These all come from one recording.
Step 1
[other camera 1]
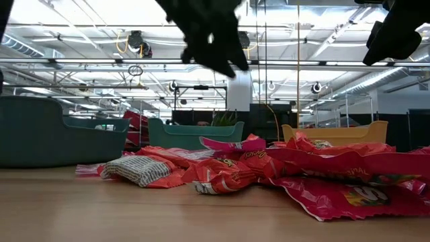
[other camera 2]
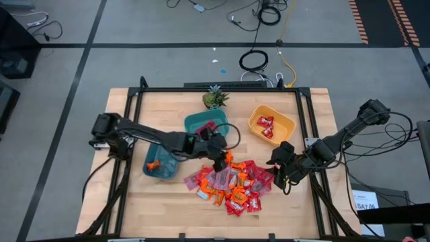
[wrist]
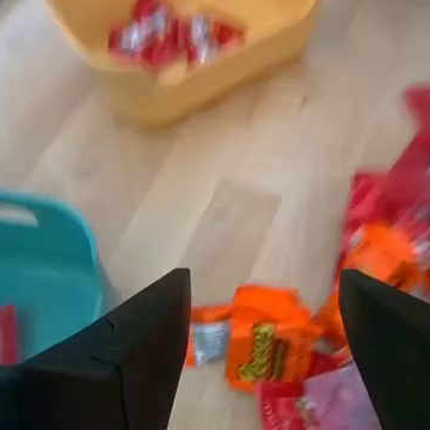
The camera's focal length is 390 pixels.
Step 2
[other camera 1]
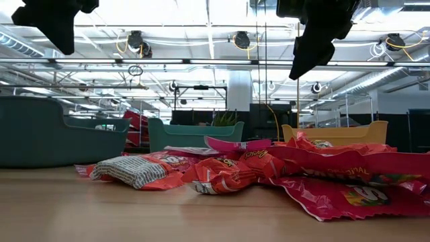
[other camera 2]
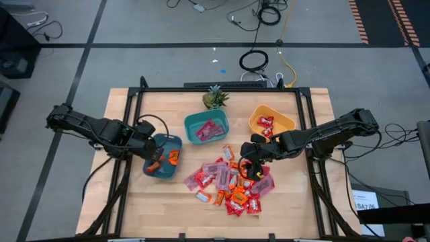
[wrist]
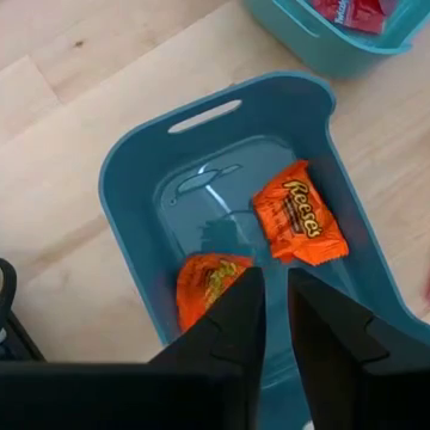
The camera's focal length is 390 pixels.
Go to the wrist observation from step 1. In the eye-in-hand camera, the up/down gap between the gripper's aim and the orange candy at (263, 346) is 8 centimeters down.
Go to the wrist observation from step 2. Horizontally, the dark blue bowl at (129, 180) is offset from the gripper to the left.
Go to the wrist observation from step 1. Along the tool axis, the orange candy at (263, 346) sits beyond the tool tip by 8 centimeters.
